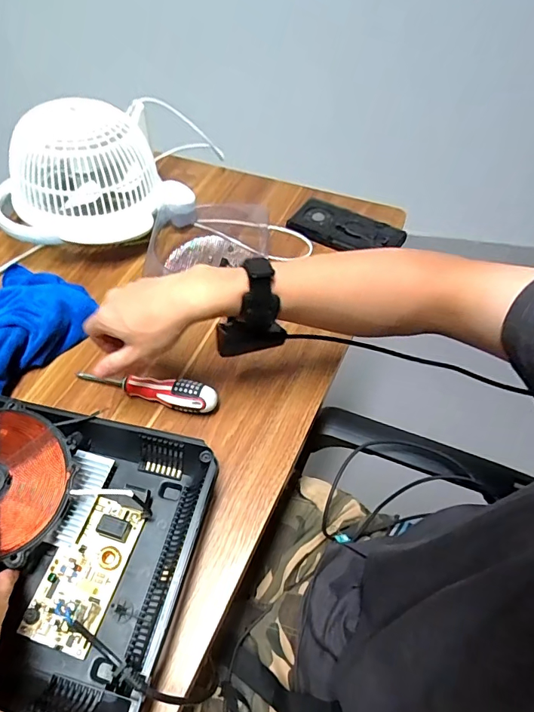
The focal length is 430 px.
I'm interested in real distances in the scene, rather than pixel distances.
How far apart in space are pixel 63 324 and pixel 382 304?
0.379m

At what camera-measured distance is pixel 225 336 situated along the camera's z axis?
0.460 meters

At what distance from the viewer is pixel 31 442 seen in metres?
0.407

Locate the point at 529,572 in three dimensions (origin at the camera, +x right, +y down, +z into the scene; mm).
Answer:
(158, 134, 261)

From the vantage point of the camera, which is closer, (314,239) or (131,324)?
(131,324)

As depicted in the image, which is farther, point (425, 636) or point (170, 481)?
point (170, 481)

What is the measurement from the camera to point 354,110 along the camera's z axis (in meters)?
0.894

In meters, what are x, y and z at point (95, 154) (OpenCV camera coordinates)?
(-0.236, -0.256, 0.635)

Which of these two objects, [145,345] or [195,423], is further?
[195,423]

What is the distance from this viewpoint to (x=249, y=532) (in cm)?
42.8

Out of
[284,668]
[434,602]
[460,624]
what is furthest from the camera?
[284,668]

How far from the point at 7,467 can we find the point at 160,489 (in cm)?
15.3

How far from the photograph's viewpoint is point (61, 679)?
1.007 feet

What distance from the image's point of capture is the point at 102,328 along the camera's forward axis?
0.434m

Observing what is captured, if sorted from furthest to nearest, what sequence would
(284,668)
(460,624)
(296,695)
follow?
(284,668), (296,695), (460,624)

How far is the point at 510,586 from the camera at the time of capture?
265mm

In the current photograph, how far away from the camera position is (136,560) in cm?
38.1

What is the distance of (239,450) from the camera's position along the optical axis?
0.483 meters

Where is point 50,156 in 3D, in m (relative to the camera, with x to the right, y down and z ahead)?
(-0.294, -0.253, 0.625)

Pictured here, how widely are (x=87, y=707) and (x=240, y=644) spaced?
0.866 ft

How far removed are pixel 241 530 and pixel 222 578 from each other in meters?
0.053

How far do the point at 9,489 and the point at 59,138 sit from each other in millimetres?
474
